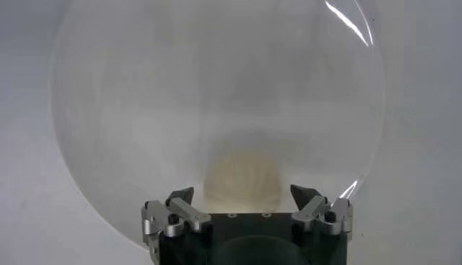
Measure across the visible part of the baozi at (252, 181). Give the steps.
Physical size ≈ 8.2 cm
Edge pixels: (204, 181), (281, 181)
Apparent size = 281 − 204 = 77 px
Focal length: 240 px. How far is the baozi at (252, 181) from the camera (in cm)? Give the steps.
Distance from the camera = focal length × physical size / apparent size = 240 × 8.2 / 77 = 25.6 cm
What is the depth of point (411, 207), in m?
0.295
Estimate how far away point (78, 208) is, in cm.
23.3
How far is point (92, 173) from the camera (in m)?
0.217
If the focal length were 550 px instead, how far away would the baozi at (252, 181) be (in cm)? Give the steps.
Distance from the camera = focal length × physical size / apparent size = 550 × 8.2 / 77 = 58.6 cm
